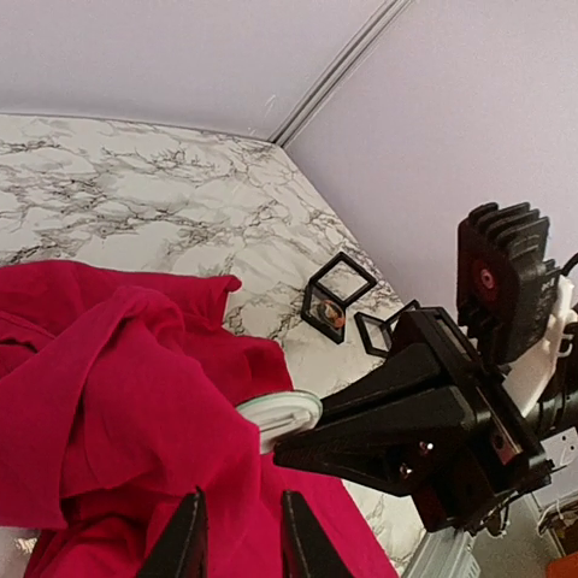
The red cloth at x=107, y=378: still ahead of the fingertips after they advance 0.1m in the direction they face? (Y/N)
N.
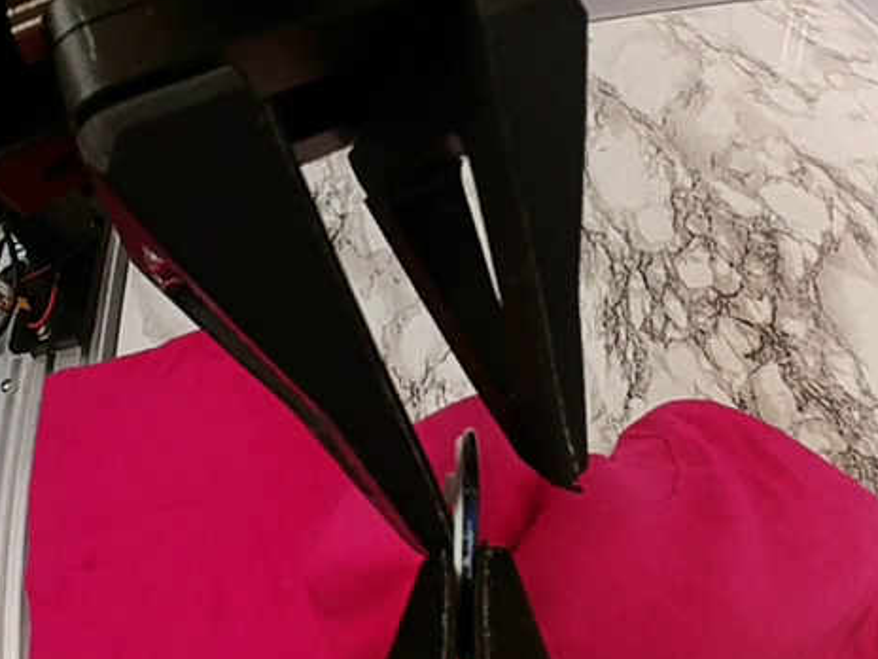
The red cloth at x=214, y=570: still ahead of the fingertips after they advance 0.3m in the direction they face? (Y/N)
N.
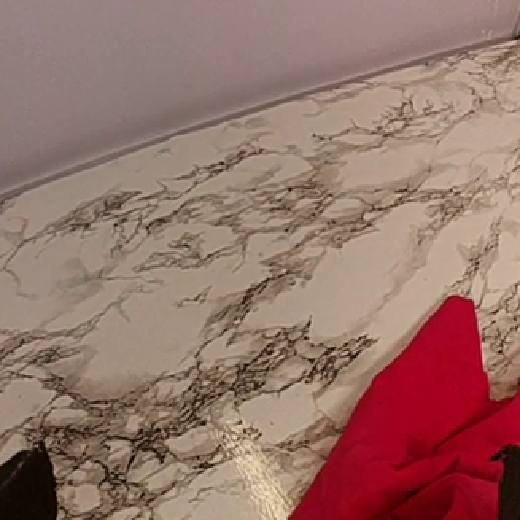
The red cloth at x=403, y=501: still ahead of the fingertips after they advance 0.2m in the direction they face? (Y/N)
N.
